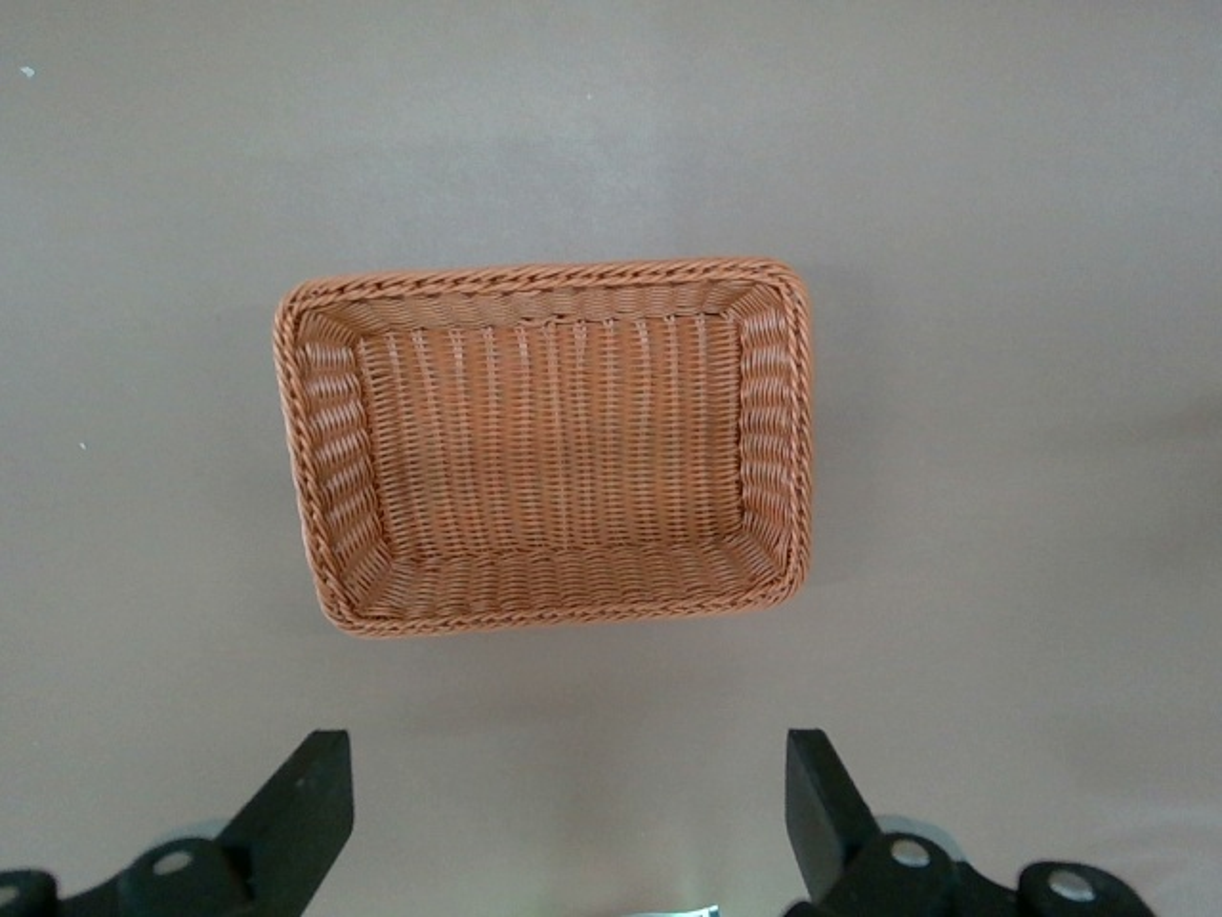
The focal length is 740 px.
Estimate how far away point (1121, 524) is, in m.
0.600
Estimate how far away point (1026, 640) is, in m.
0.619
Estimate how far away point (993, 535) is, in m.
0.595
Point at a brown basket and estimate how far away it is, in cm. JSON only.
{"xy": [537, 444], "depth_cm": 54.6}
